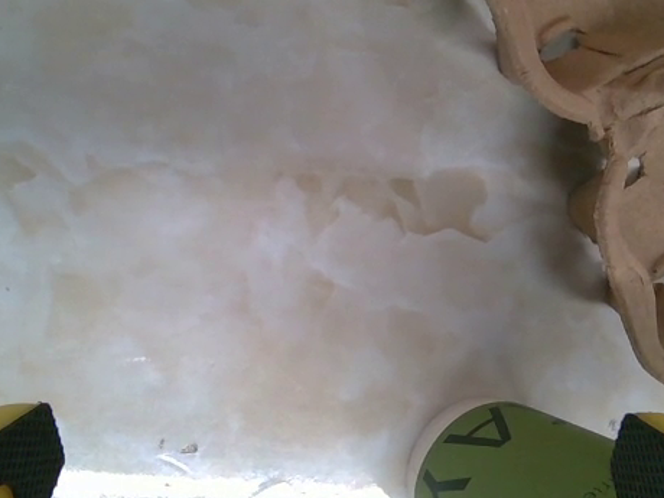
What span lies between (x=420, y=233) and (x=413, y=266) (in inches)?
0.51

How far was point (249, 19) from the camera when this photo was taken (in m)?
0.194

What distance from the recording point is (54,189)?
0.599ft

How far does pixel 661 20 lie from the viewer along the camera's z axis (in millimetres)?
208

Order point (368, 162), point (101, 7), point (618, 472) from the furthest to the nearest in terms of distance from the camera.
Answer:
point (368, 162), point (101, 7), point (618, 472)

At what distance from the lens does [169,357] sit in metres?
0.196

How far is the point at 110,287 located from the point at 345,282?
3.21 inches

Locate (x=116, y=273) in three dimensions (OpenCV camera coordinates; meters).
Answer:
(-0.072, 0.008, 0.189)

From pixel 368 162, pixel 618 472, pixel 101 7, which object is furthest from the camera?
pixel 368 162

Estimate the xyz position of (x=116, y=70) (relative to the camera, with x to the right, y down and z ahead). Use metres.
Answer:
(-0.071, -0.059, 0.184)

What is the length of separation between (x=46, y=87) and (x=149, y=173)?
42 millimetres

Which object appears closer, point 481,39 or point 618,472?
point 618,472

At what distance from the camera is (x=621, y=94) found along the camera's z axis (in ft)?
0.617

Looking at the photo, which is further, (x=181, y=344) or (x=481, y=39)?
(x=481, y=39)

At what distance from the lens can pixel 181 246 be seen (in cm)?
19.4

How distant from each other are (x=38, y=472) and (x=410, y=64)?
0.176 meters

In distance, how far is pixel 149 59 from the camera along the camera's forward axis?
18.7cm

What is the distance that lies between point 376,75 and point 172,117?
0.075m

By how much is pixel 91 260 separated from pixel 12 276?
0.024 m

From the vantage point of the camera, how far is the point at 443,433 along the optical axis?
0.207 meters

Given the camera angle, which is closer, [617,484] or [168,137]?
[617,484]

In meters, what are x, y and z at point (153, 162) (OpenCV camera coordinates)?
(-0.060, -0.029, 0.190)

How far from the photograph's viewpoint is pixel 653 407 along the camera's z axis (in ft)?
0.825
